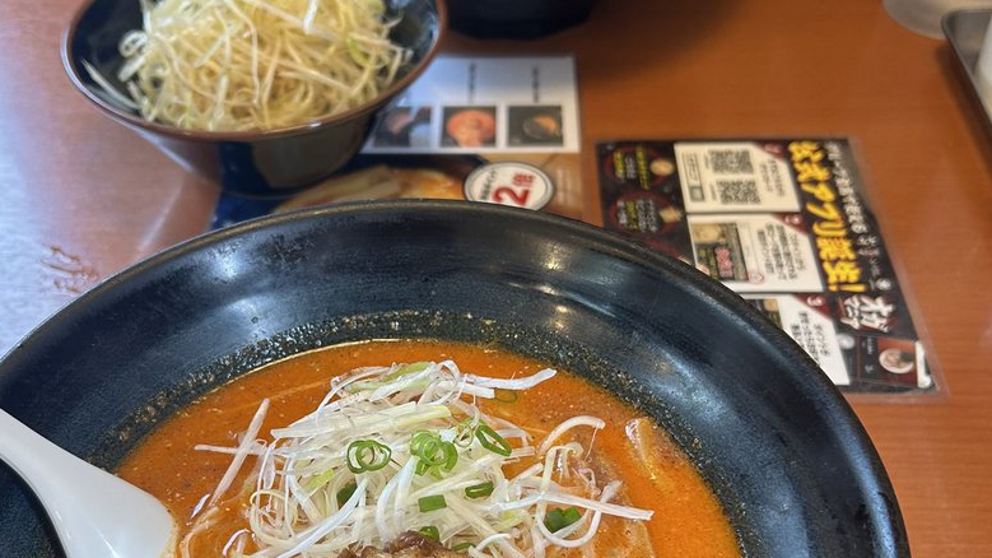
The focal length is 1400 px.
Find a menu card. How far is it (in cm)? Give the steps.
Position in the image: (778, 242)
Opposite edges: (610, 142), (934, 380)
Span in pixels = sqrt((934 - 610)**2 + (380 - 142)**2) = 402 px
Physical span ~ 14.6 cm
Depth = focal length * physical span / span in pixels = 1400 * 14.6 / 402 = 50.8 cm
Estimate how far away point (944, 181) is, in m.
0.52
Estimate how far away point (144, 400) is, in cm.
41.1
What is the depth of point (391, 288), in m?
0.43
